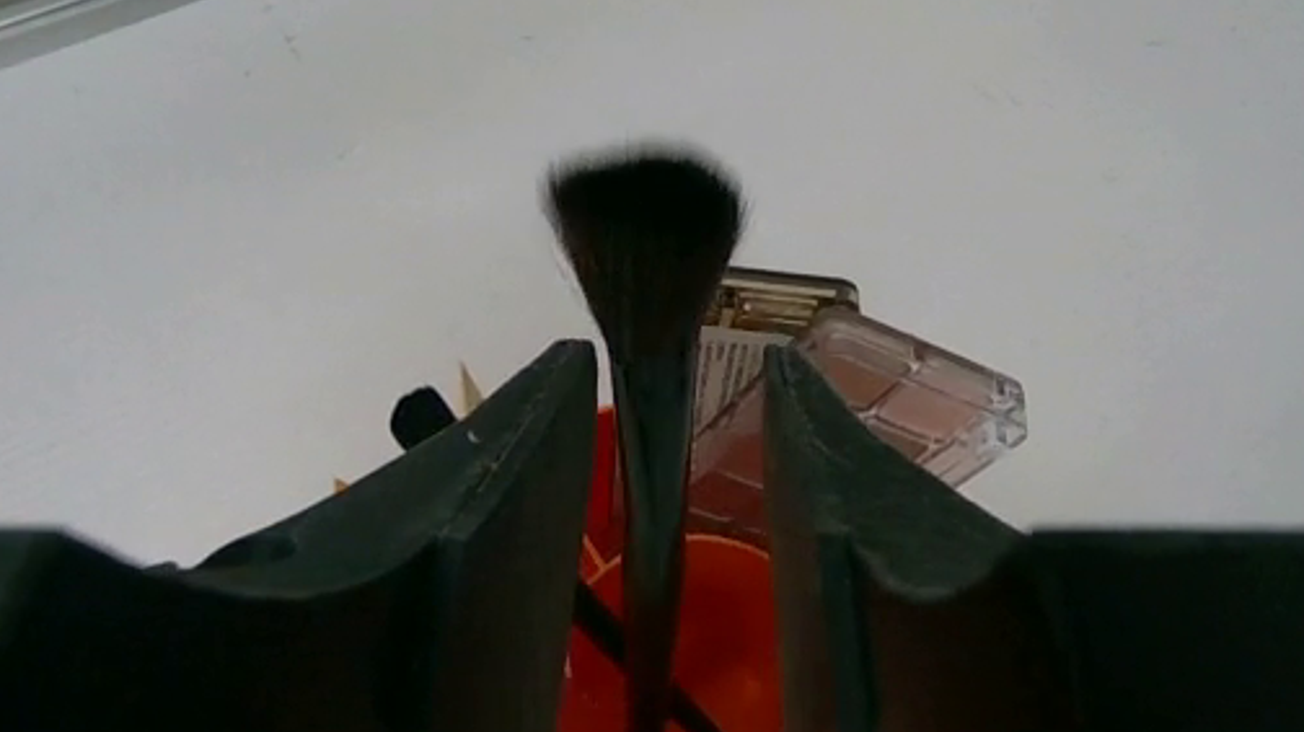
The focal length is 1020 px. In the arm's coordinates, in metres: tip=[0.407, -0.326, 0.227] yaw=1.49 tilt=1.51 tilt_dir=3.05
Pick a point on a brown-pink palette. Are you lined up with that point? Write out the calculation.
Brown-pink palette: pixel (891, 402)
Where the gripper would land if it went straight down: (623, 683)
Gap right in the image ≈ 0.051 m
Gap up in the image ≈ 0.027 m
Image right, in the arm's axes = (cos(yaw), sin(yaw)) = (cos(1.49), sin(1.49)) = (0.081, 0.997)
Image up, in the arm's axes = (-sin(yaw), cos(yaw)) = (-0.997, 0.081)
Move = gap right × image right + gap up × image up = 0.051 × (0.081, 0.997) + 0.027 × (-0.997, 0.081) = (-0.023, 0.053) m
Target = tip + move = (0.407, -0.326) + (-0.023, 0.053) = (0.384, -0.273) m
Distance to move = √((-0.023)² + 0.053²) = 0.058 m
Lined up (within 0.02 m)? 0.058 ≥ 0.02, so no
